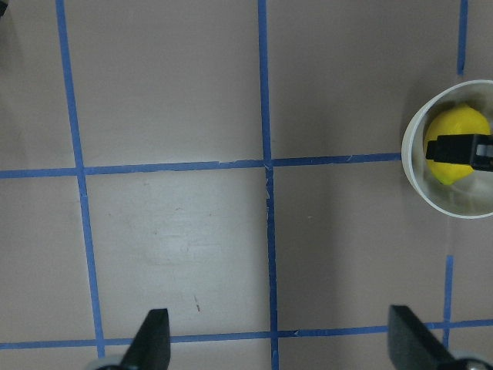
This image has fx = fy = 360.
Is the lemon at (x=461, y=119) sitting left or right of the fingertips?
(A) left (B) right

B

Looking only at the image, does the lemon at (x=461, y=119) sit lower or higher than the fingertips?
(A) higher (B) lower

A

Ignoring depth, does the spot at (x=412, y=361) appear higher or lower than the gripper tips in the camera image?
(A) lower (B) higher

A

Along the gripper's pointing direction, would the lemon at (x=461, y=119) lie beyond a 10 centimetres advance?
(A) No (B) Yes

B

